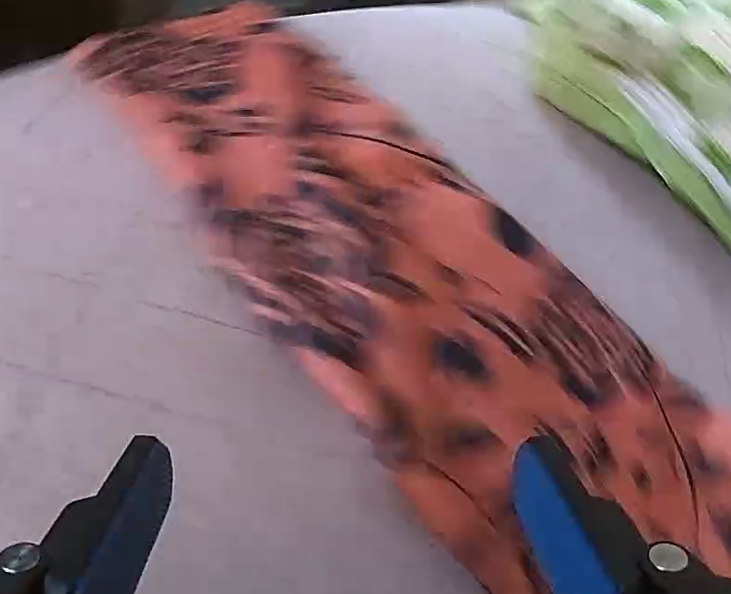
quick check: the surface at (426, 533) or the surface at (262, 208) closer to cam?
the surface at (426, 533)
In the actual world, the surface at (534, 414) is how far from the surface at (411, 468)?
6.2cm
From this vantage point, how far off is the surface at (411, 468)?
16.8cm
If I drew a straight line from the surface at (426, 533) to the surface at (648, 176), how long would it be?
31.9cm
